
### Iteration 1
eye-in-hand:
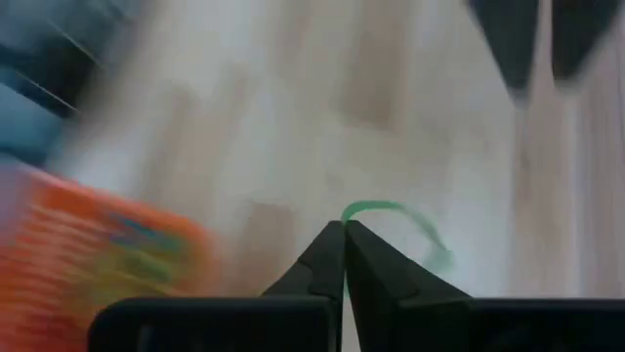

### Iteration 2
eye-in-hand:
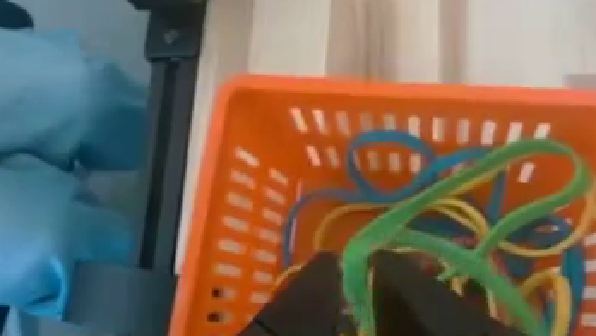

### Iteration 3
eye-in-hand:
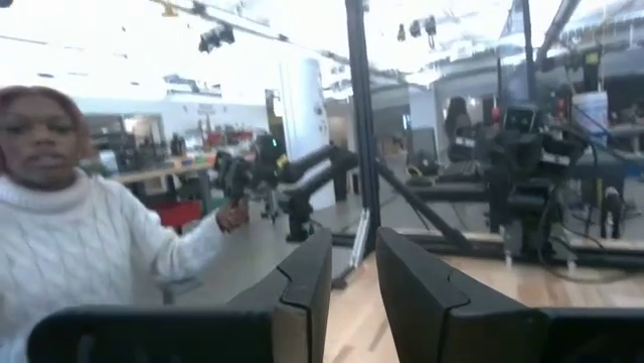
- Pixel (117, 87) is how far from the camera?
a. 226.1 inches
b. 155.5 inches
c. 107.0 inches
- b. 155.5 inches
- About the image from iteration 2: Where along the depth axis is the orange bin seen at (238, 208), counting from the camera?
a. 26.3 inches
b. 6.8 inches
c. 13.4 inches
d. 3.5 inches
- b. 6.8 inches
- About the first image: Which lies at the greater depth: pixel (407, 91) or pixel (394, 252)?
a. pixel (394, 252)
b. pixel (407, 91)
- b. pixel (407, 91)
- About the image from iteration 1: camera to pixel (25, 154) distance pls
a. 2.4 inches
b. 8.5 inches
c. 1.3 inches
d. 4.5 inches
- b. 8.5 inches
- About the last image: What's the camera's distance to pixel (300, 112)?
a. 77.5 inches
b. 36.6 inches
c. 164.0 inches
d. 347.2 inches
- c. 164.0 inches
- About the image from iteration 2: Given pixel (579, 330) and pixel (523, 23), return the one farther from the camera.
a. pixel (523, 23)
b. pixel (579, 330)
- a. pixel (523, 23)
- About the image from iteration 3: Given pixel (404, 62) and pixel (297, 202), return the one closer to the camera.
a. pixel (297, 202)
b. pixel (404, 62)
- a. pixel (297, 202)
